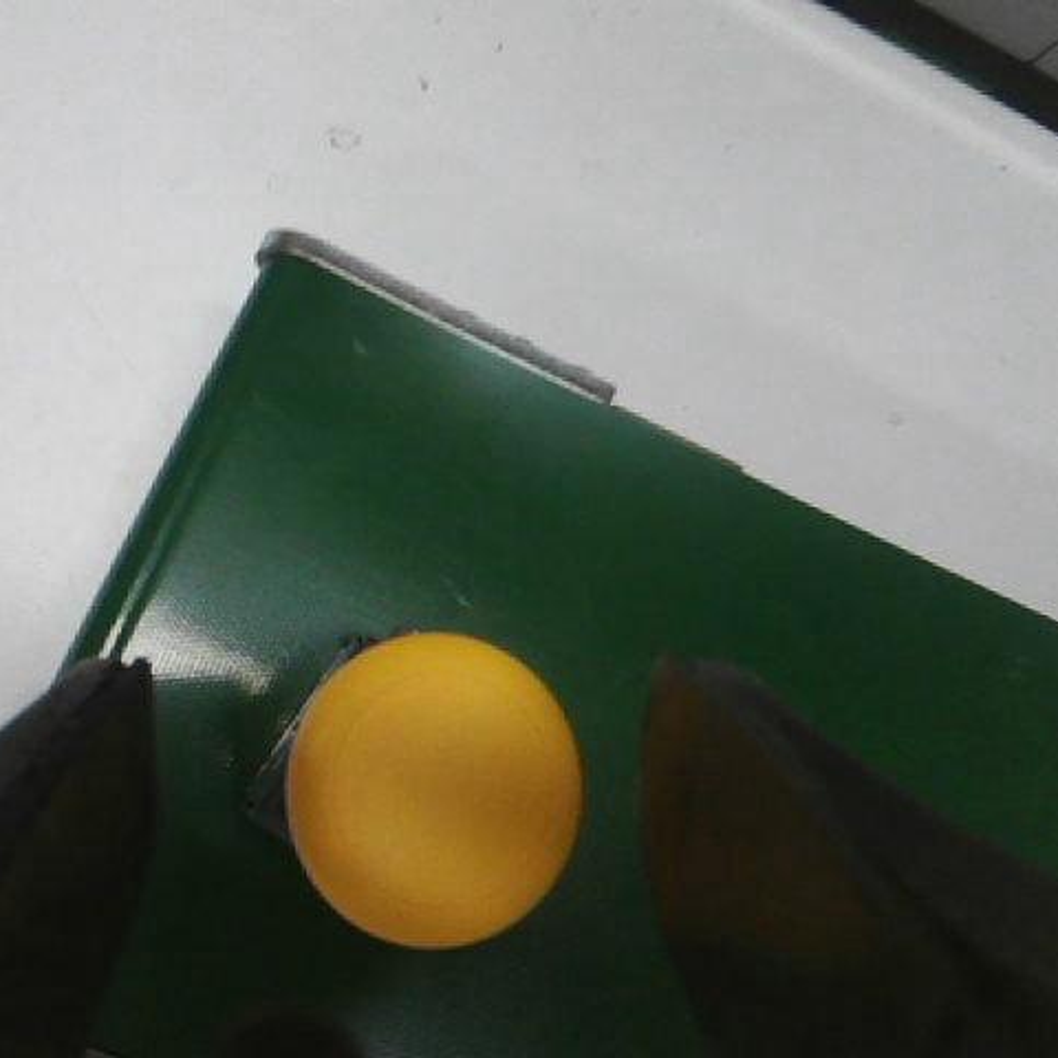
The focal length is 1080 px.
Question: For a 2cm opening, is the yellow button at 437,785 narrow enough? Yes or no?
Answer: no

